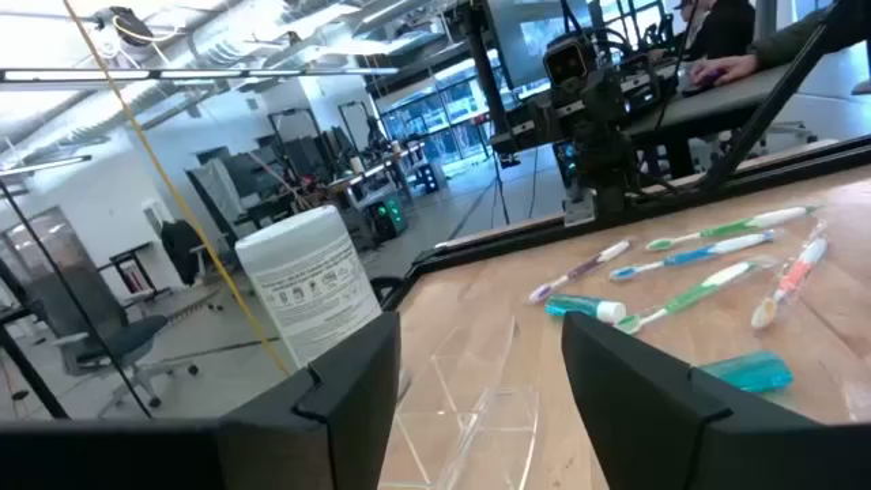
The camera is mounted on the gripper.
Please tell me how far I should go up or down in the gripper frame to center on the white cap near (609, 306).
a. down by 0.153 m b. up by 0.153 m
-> a
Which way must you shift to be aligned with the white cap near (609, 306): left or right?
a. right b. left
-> a
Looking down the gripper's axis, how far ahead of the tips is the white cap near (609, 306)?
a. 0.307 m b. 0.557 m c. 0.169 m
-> a
